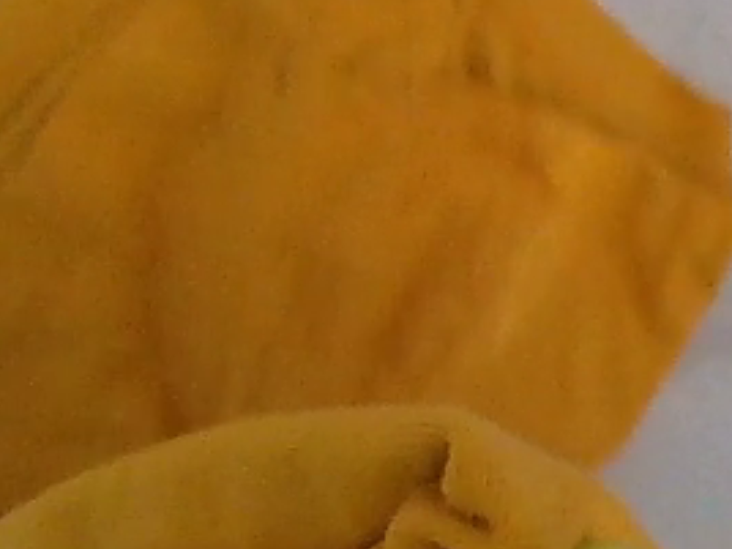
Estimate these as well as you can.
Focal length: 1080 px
Input: What's the camera's distance to the surface at [435, 381]? In inches, please.
Output: The z-distance from the camera to the surface at [435, 381] is 10.9 inches.
Input: I'd like to know the distance between the surface at [416, 318] and the surface at [473, 271]. In inches, please.
Output: Between the surface at [416, 318] and the surface at [473, 271], the distance is 0.8 inches.
Input: Work out how far the surface at [564, 66] is from the surface at [345, 260]. In inches, please.
Output: The surface at [564, 66] and the surface at [345, 260] sit about 3.1 inches from each other.
Input: What's the depth to the surface at [564, 66]? In inches, please.
Output: From the lens, the surface at [564, 66] is about 10.8 inches away.
Input: Estimate depth: the surface at [457, 288]. In inches, please.
Output: The surface at [457, 288] lies at roughly 10.9 inches from the camera.
Input: The surface at [345, 260] is less than 20 inches from camera, true? Yes or no?
Output: Yes.
Input: What depth does the camera see the surface at [416, 318] at? In inches, please.
Output: The camera is separated from the surface at [416, 318] by 10.7 inches.
Input: Compute the norm of the vector from the surface at [673, 47] to the surface at [435, 381]. In inches, please.
Output: The distance of the surface at [673, 47] from the surface at [435, 381] is about 4.8 inches.
